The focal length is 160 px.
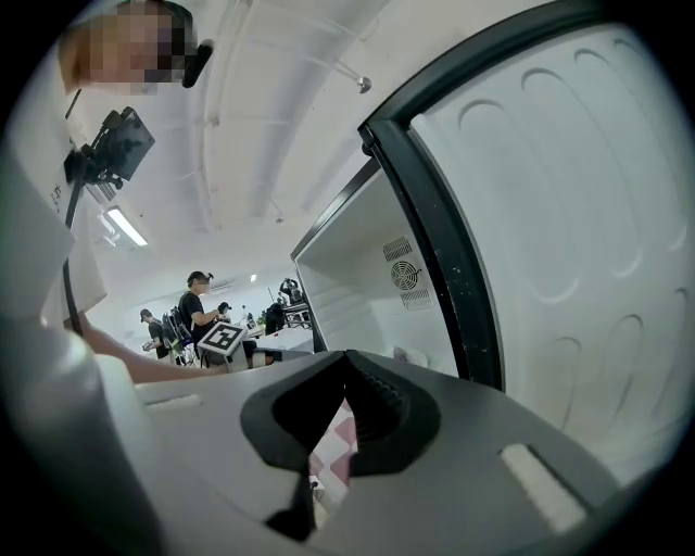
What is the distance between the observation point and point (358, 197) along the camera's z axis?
0.24 metres

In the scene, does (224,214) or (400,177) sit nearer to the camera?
(400,177)

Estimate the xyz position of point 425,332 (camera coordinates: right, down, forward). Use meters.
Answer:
(0.223, 0.168, 0.437)

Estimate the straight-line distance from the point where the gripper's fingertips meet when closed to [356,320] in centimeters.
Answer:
45.4

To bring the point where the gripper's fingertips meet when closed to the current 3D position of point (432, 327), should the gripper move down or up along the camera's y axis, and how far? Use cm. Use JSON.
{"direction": "down", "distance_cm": 9.2}

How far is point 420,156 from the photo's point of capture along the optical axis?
0.11 meters

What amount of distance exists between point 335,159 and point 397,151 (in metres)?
3.83

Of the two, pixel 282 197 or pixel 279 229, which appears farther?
pixel 279 229

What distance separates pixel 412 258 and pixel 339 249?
204 mm

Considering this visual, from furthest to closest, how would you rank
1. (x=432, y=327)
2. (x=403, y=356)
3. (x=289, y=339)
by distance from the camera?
(x=289, y=339) → (x=403, y=356) → (x=432, y=327)

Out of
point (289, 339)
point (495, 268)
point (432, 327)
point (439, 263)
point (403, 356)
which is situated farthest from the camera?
point (289, 339)

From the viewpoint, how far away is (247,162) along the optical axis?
7.661 ft

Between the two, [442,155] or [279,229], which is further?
[279,229]

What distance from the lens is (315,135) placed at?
237.1 centimetres

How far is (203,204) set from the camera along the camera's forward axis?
2.57 m

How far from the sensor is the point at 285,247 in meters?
4.70

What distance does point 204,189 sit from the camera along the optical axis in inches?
89.02

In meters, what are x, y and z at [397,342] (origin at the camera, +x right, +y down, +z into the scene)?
(0.172, 0.233, 0.530)

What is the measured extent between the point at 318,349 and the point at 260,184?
3472 mm

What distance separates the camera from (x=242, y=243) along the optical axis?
13.303 feet

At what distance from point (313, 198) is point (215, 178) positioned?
7.993 ft

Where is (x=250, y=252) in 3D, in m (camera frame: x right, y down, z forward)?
(-2.784, -0.646, 4.249)

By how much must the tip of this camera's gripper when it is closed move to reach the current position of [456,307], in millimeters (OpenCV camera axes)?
(94, -27, 10)

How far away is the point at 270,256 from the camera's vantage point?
14.613 feet

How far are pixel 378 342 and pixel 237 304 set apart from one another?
5.06 m

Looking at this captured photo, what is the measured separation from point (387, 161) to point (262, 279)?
5.06 metres

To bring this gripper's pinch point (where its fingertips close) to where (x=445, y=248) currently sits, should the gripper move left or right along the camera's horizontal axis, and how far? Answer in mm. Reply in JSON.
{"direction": "right", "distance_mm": 82}
